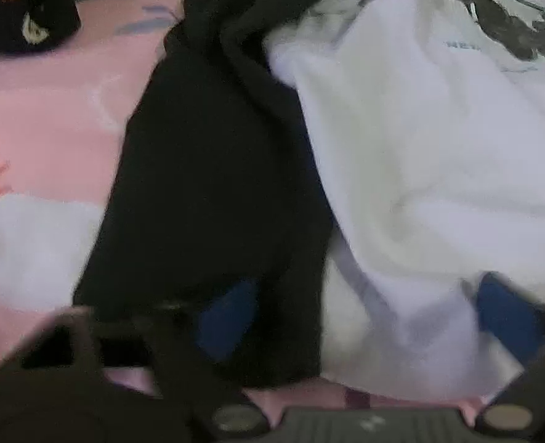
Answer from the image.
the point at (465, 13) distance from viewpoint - 329 mm
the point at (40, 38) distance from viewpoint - 263 mm
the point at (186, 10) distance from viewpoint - 297 mm
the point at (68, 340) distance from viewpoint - 96 mm
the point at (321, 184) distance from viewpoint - 187 mm
